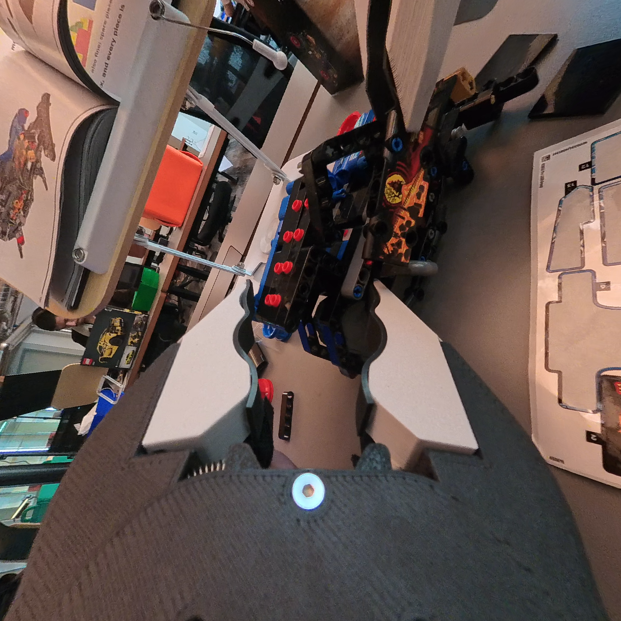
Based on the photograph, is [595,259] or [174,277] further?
[174,277]

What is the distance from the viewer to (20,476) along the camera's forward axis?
2.192 ft

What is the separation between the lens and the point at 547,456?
100 mm

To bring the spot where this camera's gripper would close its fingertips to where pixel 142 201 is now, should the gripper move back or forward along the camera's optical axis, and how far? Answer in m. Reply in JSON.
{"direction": "forward", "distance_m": 0.078}

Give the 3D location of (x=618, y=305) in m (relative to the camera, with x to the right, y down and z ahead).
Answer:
(0.114, -0.002, 0.097)

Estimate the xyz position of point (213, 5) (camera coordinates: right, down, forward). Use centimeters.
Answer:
(-7.6, -23.8, 20.4)

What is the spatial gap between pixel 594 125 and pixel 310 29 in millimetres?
267

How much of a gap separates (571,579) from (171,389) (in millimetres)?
90

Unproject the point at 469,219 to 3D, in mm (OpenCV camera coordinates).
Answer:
(92, -53, 150)

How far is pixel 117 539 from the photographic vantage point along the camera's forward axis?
0.04m

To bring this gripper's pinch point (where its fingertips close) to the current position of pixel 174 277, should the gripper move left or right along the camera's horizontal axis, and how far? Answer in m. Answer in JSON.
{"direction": "left", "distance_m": 1.717}

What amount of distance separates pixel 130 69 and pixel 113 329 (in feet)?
5.89

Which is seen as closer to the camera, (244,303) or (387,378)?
(387,378)

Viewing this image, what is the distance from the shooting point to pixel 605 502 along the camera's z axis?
87 mm

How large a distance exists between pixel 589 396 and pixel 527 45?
0.19m

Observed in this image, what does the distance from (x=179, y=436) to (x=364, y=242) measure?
0.10m

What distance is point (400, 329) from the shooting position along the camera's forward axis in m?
0.10

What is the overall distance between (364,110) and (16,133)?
0.30 meters

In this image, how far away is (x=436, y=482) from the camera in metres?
0.05

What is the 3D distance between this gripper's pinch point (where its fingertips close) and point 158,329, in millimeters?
1792

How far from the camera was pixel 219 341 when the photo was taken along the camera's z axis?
9.1cm

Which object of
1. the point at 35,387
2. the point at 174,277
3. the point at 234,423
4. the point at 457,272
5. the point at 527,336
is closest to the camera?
the point at 234,423

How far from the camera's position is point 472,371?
0.08 m

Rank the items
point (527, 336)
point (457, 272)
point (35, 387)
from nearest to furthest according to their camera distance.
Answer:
point (527, 336) → point (457, 272) → point (35, 387)

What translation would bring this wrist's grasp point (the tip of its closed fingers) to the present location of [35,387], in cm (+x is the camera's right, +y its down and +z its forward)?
(-154.7, 45.1, 131.3)

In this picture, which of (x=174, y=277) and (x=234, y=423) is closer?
(x=234, y=423)

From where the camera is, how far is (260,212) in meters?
0.43
